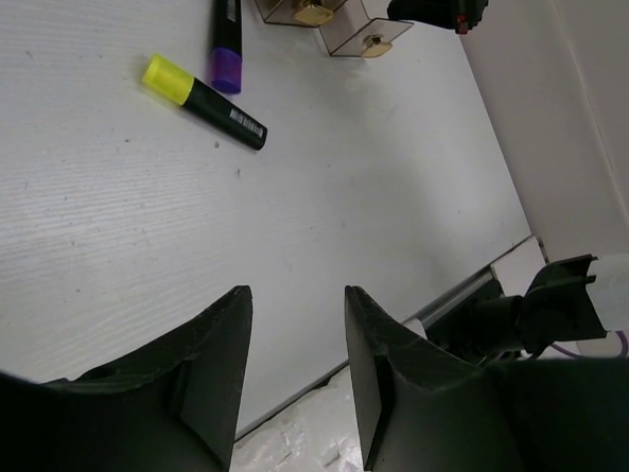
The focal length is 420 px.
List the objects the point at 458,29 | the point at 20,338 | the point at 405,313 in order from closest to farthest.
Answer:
the point at 20,338 < the point at 458,29 < the point at 405,313

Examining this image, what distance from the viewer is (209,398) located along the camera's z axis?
0.09m

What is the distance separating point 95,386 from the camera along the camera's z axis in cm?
5.9

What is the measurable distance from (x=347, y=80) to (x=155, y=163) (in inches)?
10.54

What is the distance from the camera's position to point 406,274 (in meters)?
0.46

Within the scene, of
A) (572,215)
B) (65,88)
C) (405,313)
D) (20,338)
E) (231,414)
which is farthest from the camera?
(572,215)

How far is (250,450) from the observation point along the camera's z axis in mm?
283

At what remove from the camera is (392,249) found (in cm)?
44.9

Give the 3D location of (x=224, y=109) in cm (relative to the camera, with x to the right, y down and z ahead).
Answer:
(-7.1, -9.9, 32.8)

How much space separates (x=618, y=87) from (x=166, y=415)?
76.1cm

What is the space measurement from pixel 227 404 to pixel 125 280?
0.594 ft

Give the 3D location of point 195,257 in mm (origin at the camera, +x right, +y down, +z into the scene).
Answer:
(-85, 15, 295)

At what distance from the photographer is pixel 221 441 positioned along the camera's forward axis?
9.9cm

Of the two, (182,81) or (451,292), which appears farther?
(451,292)

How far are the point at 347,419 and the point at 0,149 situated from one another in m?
0.31

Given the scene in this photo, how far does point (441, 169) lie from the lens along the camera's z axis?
1.856 ft

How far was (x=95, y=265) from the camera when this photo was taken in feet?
0.82

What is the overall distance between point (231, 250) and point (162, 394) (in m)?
0.26

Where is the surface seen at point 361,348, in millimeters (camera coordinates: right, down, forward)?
(11, 26, 97)

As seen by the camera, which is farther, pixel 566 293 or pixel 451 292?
pixel 451 292

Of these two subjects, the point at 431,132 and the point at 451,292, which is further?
the point at 431,132

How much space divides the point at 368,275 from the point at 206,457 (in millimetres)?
336

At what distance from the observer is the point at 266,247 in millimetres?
339
